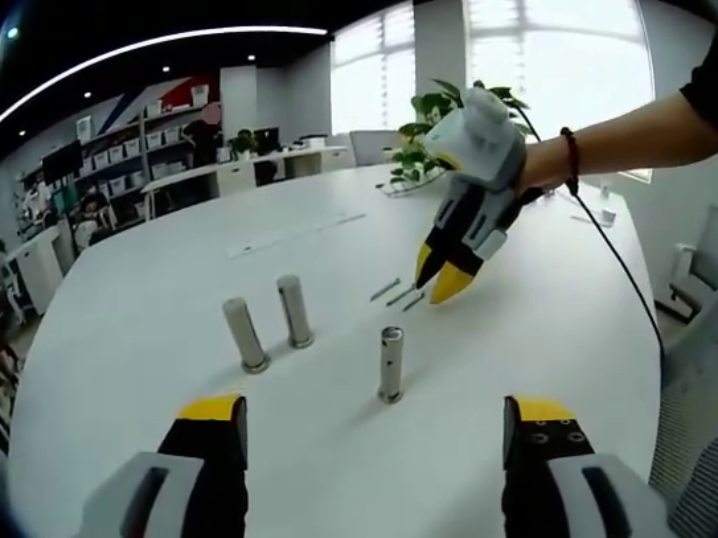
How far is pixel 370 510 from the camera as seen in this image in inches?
4.56

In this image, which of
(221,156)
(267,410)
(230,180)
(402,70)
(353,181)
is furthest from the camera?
(221,156)

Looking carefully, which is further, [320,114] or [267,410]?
[320,114]

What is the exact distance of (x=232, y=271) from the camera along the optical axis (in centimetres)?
38.7

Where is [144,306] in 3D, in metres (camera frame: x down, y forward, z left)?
(0.050, 0.310, 0.306)

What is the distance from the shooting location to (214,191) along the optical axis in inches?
104.72

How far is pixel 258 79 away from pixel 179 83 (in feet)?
5.408

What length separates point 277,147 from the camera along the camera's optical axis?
3.498 metres

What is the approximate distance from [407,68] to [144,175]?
173.53 inches

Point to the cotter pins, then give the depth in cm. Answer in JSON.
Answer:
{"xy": [402, 295], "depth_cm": 31.3}

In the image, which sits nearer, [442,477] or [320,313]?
[442,477]

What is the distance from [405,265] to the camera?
1.248 ft

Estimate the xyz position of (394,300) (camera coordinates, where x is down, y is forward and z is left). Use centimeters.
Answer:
(3.5, 30.6, -3.9)

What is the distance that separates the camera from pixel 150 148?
11.437ft

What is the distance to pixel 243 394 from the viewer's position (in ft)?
0.644

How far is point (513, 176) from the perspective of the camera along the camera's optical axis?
0.667ft

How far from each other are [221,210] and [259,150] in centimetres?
306.7

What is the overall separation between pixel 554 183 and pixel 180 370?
0.401 meters
